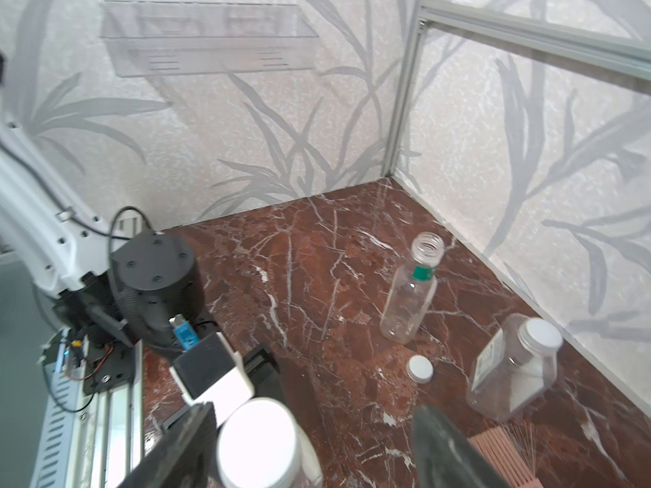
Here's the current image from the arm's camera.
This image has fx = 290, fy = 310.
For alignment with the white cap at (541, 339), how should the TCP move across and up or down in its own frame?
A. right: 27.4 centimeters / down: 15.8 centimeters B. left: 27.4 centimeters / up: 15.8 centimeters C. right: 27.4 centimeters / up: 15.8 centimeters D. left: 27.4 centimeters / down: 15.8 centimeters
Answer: A.
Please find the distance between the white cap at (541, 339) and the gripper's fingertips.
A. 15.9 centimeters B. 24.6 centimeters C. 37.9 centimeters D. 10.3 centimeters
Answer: C.
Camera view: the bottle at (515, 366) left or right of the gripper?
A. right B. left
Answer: A.
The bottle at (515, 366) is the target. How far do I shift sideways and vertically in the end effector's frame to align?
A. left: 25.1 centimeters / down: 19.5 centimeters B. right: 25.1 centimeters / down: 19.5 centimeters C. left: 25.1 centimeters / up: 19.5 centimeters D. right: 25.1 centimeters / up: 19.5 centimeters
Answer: B.
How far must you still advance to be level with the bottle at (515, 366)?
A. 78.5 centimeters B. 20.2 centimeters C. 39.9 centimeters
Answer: B.
